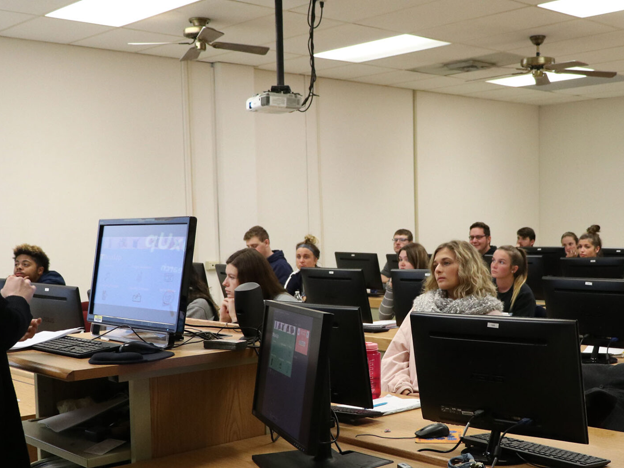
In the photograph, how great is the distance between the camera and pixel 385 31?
6.86m

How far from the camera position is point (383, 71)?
876 centimetres

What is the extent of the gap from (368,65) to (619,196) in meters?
4.55

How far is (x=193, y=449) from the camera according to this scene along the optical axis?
8.29ft

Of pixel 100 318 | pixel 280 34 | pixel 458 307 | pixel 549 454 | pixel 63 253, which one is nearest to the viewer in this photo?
pixel 549 454

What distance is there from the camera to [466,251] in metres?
3.82

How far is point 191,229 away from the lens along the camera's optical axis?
2.38 meters

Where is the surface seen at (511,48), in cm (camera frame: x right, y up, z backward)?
(188, 175, -760)

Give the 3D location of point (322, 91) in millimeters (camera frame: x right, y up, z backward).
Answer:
(128, 1607, -9261)

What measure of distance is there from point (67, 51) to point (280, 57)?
2345 mm

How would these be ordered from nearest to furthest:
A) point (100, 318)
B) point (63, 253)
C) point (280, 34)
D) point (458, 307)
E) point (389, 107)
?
1. point (100, 318)
2. point (458, 307)
3. point (280, 34)
4. point (63, 253)
5. point (389, 107)

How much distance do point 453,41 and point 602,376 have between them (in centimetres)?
515

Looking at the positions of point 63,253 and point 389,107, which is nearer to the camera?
point 63,253

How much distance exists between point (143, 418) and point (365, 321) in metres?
2.94

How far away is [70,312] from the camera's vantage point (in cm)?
361

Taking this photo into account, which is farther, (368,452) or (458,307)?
(458,307)

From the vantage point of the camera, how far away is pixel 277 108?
614 cm

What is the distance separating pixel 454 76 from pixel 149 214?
375cm

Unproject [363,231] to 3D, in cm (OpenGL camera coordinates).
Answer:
(62, 3, -960)

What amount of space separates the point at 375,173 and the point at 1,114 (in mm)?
4303

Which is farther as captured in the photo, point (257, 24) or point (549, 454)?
point (257, 24)

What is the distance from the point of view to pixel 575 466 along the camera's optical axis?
208cm

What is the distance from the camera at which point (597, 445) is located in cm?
233
